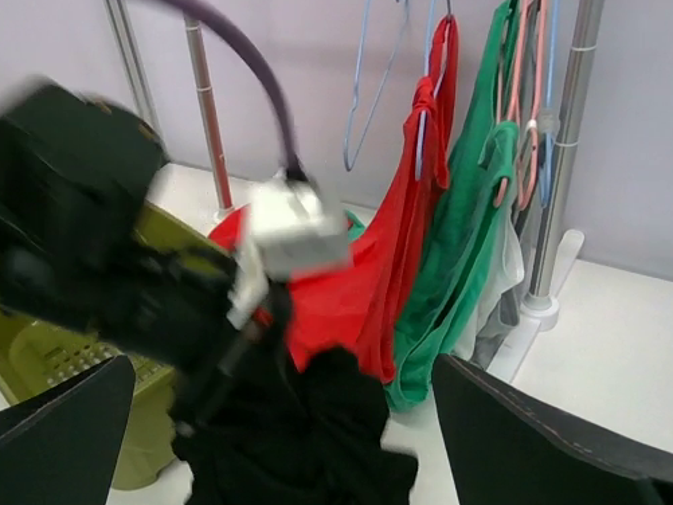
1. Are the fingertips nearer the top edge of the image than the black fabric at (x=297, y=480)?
Yes.
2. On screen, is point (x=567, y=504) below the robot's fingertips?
Yes.
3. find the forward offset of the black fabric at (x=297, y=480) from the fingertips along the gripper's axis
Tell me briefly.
Around 53mm to go.
